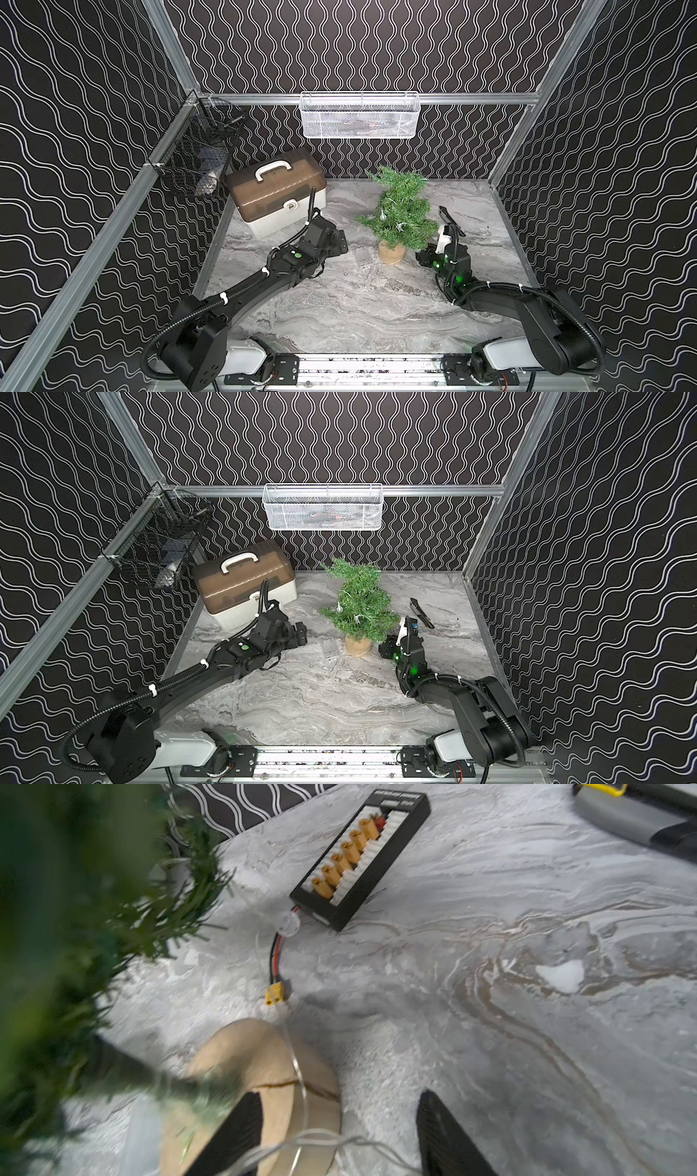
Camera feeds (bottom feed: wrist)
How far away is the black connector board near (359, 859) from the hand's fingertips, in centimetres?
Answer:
around 21.7 centimeters
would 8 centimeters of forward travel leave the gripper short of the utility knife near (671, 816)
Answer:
yes
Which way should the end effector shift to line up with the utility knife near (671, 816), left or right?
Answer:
right
